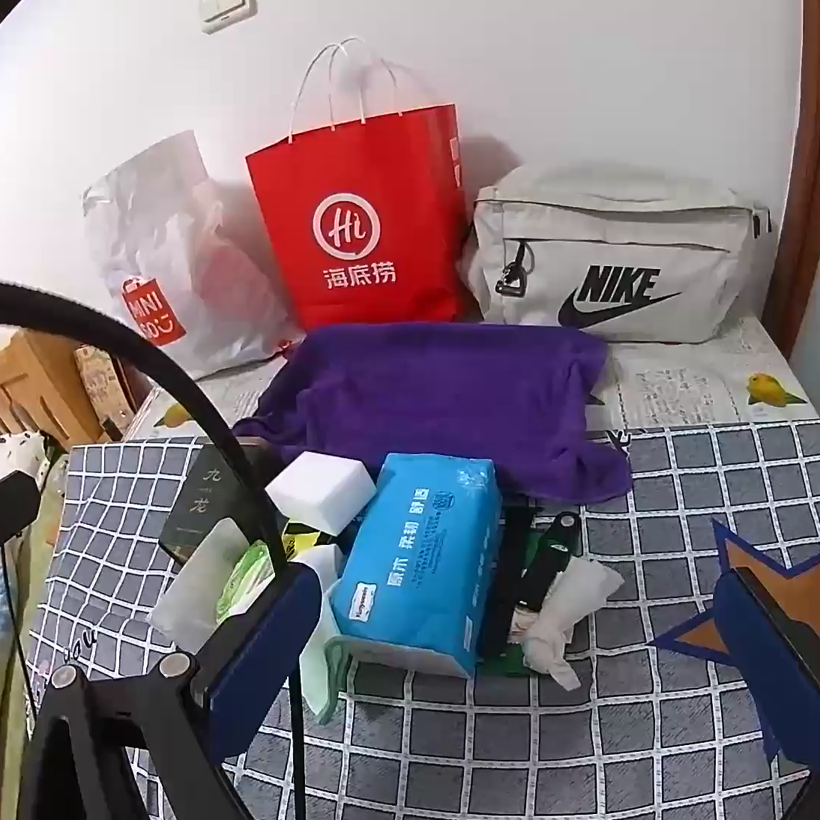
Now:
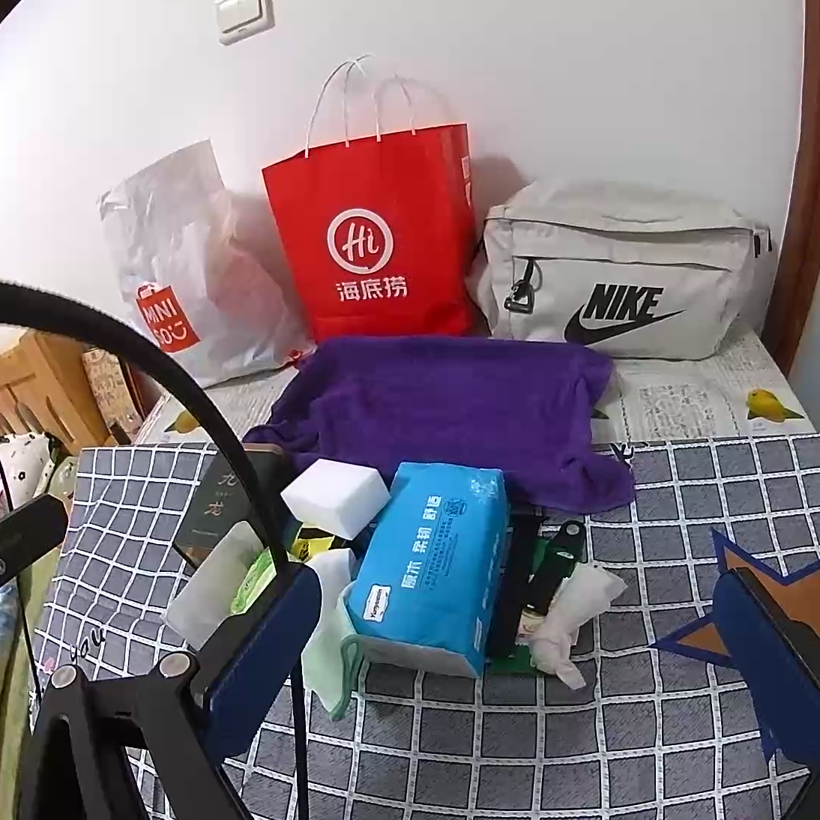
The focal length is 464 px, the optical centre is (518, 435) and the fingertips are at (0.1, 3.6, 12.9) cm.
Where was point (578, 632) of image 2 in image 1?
[572, 629]
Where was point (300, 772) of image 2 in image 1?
[298, 773]
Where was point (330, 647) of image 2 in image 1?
[316, 648]
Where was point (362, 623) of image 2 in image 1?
[347, 624]
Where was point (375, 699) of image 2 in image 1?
[364, 700]
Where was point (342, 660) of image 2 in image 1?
[327, 662]
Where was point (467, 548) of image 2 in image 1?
[456, 543]
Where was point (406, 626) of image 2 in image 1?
[392, 626]
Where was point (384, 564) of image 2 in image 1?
[370, 560]
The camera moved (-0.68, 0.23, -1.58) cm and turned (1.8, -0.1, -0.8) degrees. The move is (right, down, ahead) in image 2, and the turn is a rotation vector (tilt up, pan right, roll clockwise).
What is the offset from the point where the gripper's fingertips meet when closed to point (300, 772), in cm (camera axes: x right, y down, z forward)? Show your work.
In image 1: (298, 773)
Lens distortion: too large to triangulate
Depth ≈ 23.0 cm
Right of the camera ≈ -15.1 cm
Down from the camera ≈ 23.3 cm
Offset = (right, down, depth) − fingertips = (-15.1, 23.3, 23.0) − (0.1, 3.6, 12.9) = (-15.2, 19.7, 10.1) cm
Would closing now pinch that exact spot? no
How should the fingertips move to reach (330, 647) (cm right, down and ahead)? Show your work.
In image 1: (316, 648)
Lens distortion: too large to triangulate
Depth ≈ 25.9 cm
Right of the camera ≈ -12.2 cm
Down from the camera ≈ 13.7 cm
Offset = (right, down, depth) − fingertips = (-12.2, 13.7, 25.9) − (0.1, 3.6, 12.9) = (-12.3, 10.1, 13.0) cm
Would closing now pinch that exact spot? no
